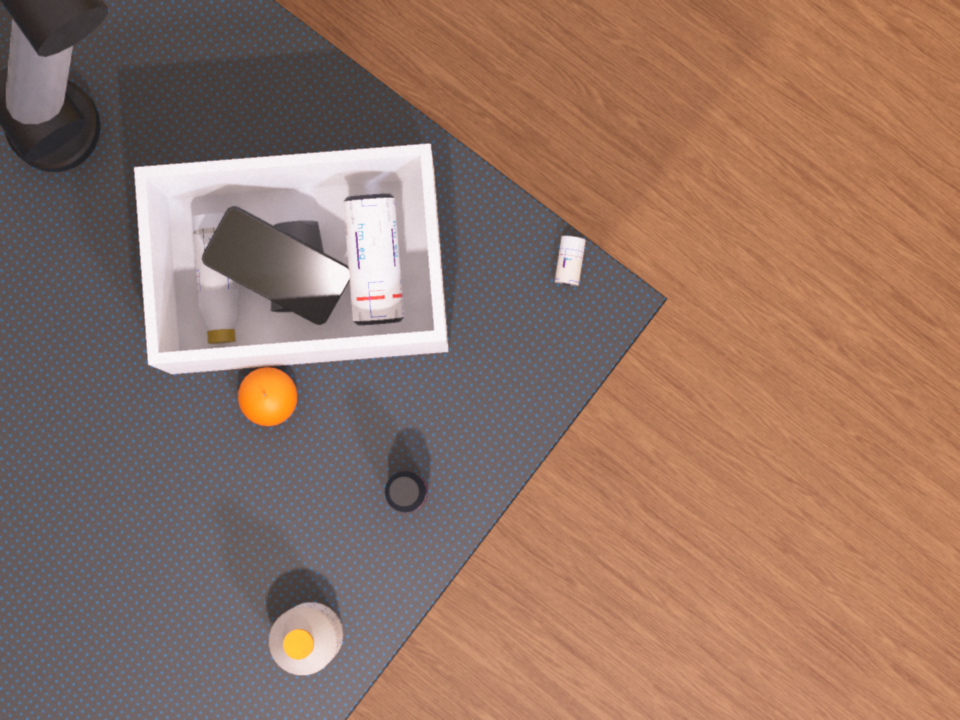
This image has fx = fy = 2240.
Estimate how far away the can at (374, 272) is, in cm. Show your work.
Actual size ≈ 13.1 cm
Edges: (368, 195), (378, 323)
Apparent size = √((378 − 368)² + (323 − 195)²) = 128 px
Distance = focal length × actual size / apparent size = 2240 × 13.1 / 128 = 229.2 cm
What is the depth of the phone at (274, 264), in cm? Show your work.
Actual size ≈ 14.6 cm
Edges: (214, 232), (338, 298)
Apparent size = √((338 − 214)² + (298 − 232)²) = 140 px
Distance = focal length × actual size / apparent size = 2240 × 14.6 / 140 = 233.6 cm
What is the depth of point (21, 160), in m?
2.434
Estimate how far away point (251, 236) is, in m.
2.323
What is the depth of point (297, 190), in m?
2.429
